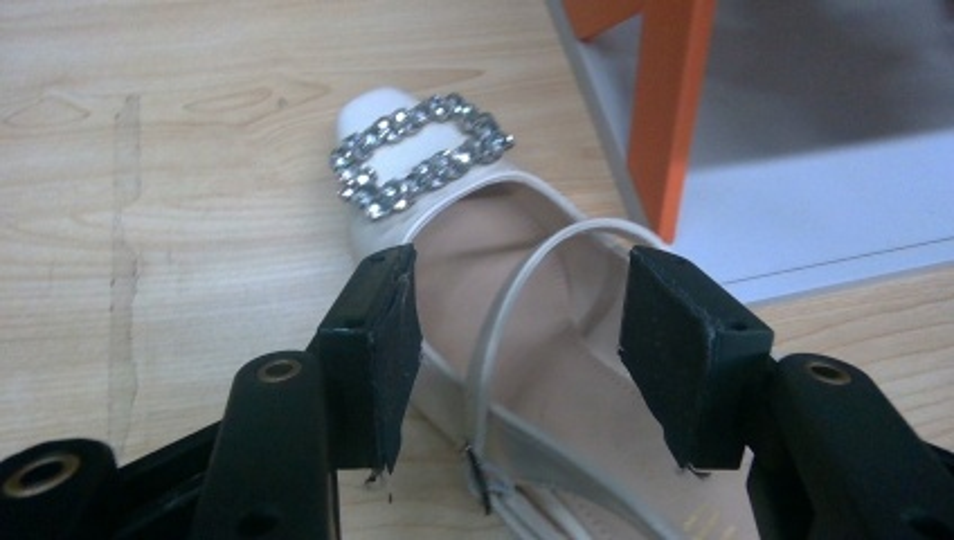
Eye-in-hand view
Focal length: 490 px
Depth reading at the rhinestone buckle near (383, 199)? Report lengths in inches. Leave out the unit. 6.1
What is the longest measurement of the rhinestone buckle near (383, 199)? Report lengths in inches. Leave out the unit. 2.3
